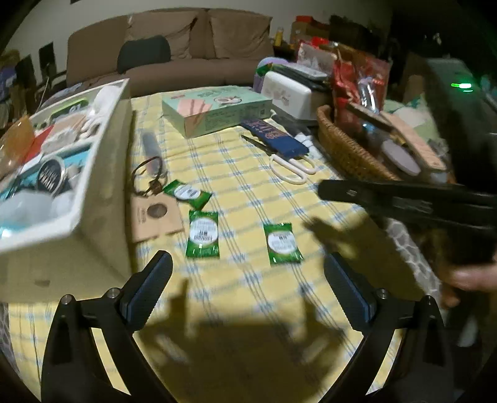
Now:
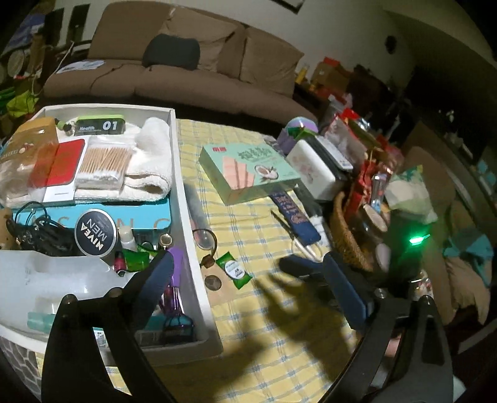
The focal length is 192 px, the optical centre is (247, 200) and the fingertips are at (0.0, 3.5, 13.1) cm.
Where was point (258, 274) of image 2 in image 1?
[221, 192]
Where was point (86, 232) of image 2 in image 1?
[43, 178]
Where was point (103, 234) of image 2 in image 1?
[54, 175]
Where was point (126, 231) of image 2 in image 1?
[73, 170]
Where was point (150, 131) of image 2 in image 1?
[101, 95]
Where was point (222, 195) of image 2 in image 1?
[181, 131]
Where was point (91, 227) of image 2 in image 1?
[46, 173]
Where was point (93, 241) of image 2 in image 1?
[47, 183]
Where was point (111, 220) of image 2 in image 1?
[61, 163]
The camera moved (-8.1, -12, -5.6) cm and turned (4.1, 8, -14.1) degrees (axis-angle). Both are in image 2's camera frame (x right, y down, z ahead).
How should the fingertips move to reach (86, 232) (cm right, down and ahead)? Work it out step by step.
Same point in image 1: (43, 178)
Lens distortion: too large to triangulate
Depth ≈ 15.8 cm
Right of the camera ≈ -18.2 cm
Down from the camera ≈ 3.6 cm
Offset = (right, down, depth) - fingertips = (-18.2, 3.6, 15.8) - (0.0, 3.5, 13.1) = (-18.2, 0.1, 2.7) cm
Between the fingers? no
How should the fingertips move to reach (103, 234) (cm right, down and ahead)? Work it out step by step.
Same point in image 1: (54, 175)
Lens distortion: too large to triangulate
Depth ≈ 16.9 cm
Right of the camera ≈ -16.2 cm
Down from the camera ≈ 3.9 cm
Offset = (right, down, depth) - fingertips = (-16.2, 3.9, 16.9) - (0.0, 3.5, 13.1) = (-16.2, 0.4, 3.8) cm
Between the fingers? no
